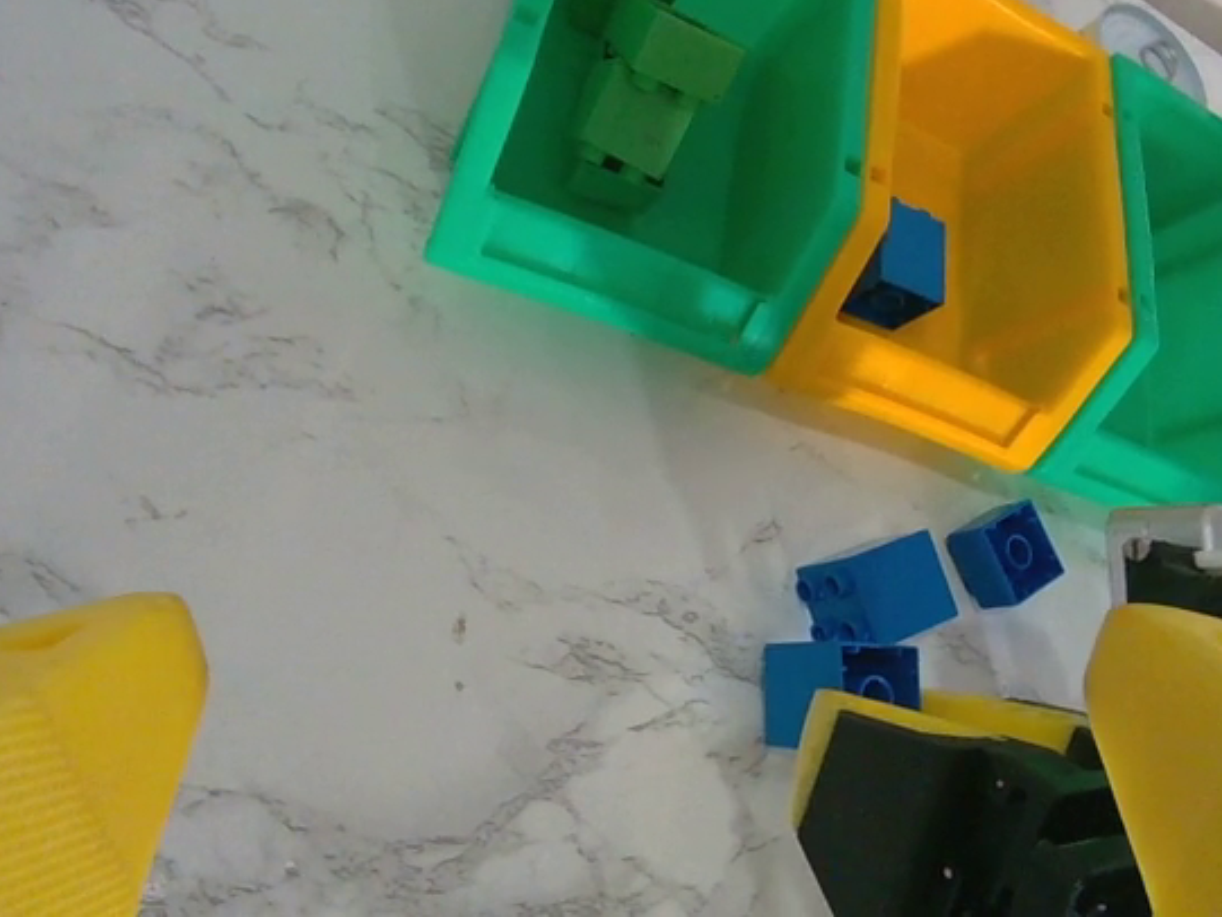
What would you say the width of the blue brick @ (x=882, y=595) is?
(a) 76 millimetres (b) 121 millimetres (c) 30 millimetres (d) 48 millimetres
c
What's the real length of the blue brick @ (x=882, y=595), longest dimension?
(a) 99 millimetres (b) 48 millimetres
b
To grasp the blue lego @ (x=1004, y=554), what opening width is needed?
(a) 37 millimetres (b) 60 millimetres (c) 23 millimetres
a
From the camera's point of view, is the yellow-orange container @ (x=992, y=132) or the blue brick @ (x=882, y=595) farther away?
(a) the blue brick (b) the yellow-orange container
b
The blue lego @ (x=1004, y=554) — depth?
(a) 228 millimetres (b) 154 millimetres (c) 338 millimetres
c
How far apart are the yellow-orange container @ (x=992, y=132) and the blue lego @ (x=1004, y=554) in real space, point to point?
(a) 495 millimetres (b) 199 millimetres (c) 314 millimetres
b
